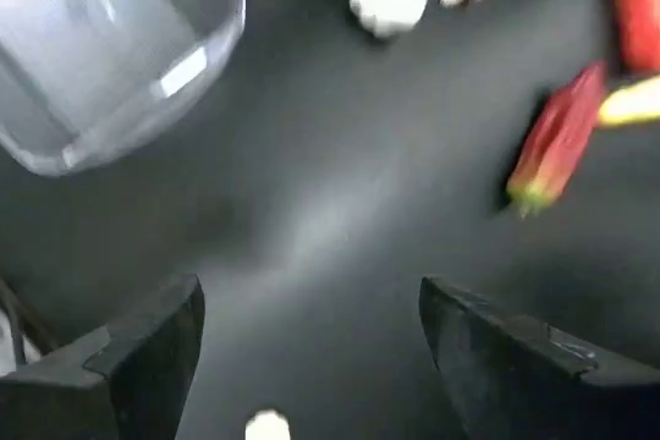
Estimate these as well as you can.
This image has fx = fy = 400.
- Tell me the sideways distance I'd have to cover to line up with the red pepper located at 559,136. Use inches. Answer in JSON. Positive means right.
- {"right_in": 9.0}
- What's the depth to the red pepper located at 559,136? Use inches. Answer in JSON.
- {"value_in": 13.2}
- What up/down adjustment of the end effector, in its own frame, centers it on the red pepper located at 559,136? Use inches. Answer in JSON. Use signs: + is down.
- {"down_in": -0.5}
